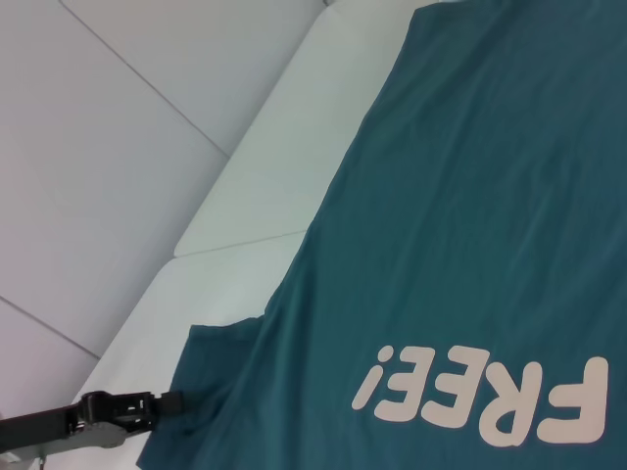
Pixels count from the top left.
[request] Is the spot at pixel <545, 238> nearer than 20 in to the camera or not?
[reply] yes
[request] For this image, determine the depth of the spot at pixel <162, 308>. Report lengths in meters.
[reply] Around 0.792 m.
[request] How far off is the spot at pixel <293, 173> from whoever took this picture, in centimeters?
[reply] Its depth is about 76.7 cm.
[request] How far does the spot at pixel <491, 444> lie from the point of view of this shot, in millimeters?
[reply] I'd estimate 325 mm.
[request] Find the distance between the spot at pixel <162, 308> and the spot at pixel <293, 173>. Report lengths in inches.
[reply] That's roughly 9.9 in.
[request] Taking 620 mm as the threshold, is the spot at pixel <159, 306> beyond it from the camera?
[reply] yes
